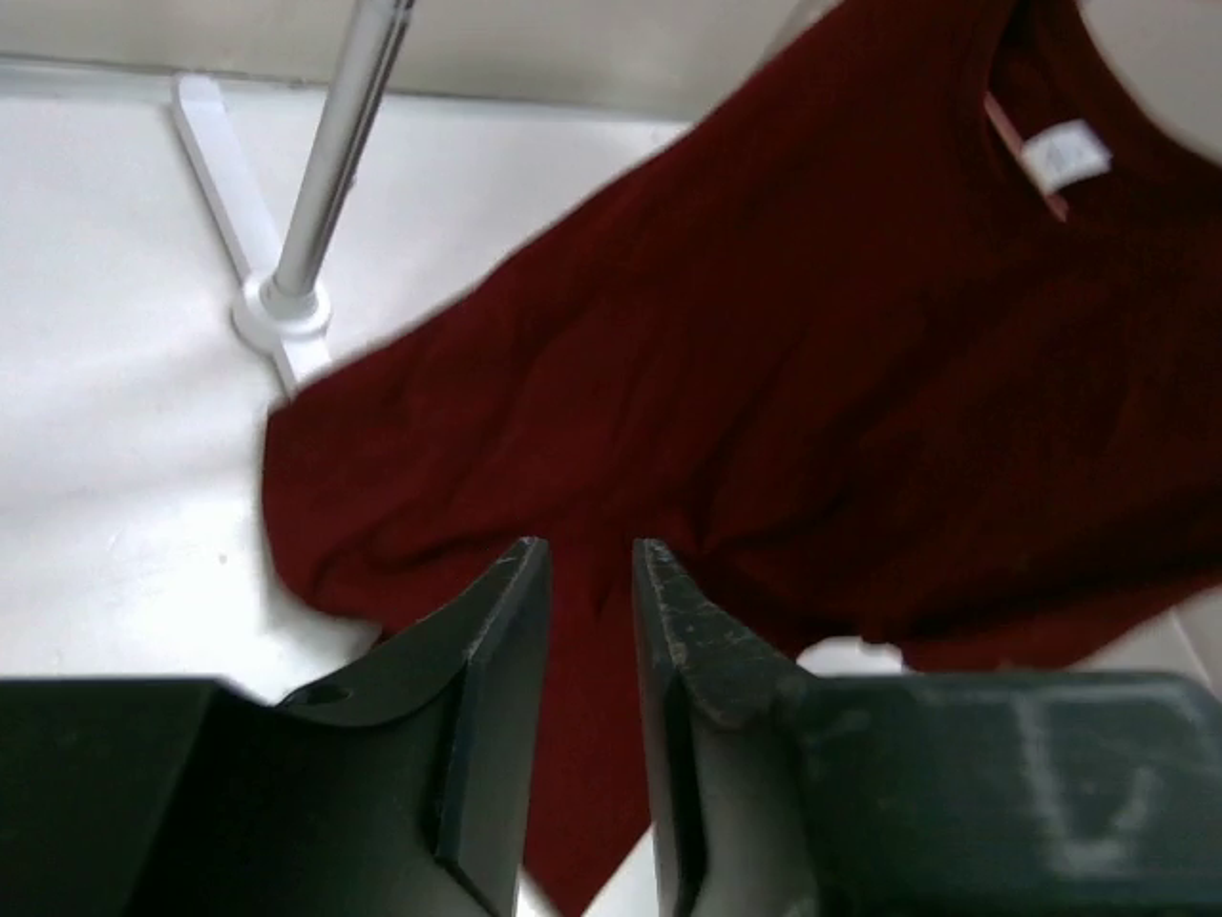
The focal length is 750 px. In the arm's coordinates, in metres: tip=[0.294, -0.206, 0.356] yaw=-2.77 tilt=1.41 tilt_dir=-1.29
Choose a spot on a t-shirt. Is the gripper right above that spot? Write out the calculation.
T-shirt: pixel (854, 256)
Spot straight below the gripper: (306, 758)
Gap right in the picture ≈ 0.212 m
Gap up in the picture ≈ 0.254 m
Picture right, in the arm's axes = (cos(yaw), sin(yaw)) = (cos(-2.77), sin(-2.77)) = (-0.932, -0.363)
Picture up, in the arm's axes = (-sin(yaw), cos(yaw)) = (0.363, -0.932)
Move = gap right × picture right + gap up × picture up = 0.212 × (-0.932, -0.363) + 0.254 × (0.363, -0.932) = (-0.105, -0.314) m
New position = tip + move = (0.294, -0.206) + (-0.105, -0.314) = (0.189, -0.520) m
Distance to move = √((-0.105)² + (-0.314)²) = 0.331 m
Lined up (within 0.02 m)? 0.331 ≥ 0.02, so no
